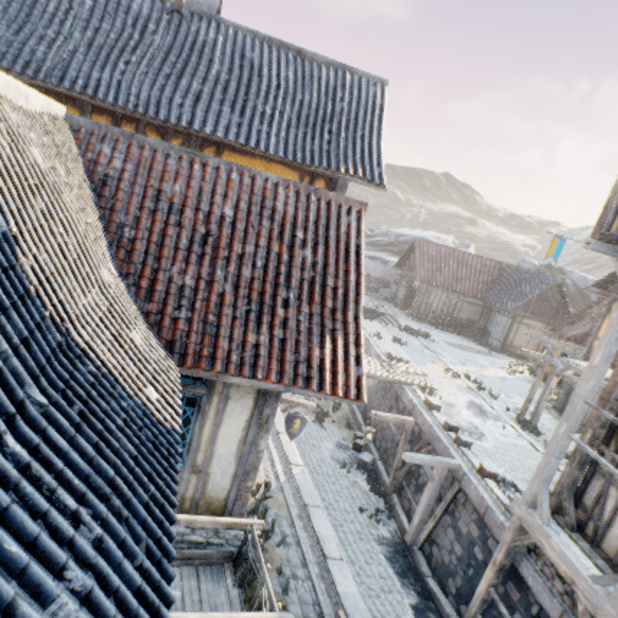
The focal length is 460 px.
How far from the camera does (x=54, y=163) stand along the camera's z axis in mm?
5401

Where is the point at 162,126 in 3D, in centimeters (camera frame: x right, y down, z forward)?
(-351, -432, 1074)

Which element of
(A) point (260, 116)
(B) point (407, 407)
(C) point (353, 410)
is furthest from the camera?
(C) point (353, 410)

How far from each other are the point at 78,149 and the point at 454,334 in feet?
107

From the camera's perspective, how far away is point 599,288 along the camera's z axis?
73.9 feet

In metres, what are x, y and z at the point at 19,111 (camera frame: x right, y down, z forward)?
(-3.29, -2.23, 4.98)

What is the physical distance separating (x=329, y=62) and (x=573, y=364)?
14633 millimetres

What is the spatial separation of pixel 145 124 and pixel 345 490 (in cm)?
1372

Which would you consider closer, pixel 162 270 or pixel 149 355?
pixel 149 355

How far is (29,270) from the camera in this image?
341cm

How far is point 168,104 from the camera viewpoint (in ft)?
34.8

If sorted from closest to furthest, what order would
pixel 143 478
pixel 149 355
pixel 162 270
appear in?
pixel 143 478, pixel 149 355, pixel 162 270

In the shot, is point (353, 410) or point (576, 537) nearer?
point (576, 537)

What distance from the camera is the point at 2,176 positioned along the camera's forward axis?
368cm

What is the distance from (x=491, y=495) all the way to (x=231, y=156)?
37.0 feet

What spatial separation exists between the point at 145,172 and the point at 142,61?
505 centimetres

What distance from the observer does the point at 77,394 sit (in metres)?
3.18

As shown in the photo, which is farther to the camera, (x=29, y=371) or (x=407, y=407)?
(x=407, y=407)

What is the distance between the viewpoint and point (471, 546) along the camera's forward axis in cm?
1270

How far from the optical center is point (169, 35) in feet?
37.6

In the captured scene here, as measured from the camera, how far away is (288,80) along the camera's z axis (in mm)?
12451

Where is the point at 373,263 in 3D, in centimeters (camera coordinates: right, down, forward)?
(559, -409, 4273)

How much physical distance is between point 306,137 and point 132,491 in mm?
10585
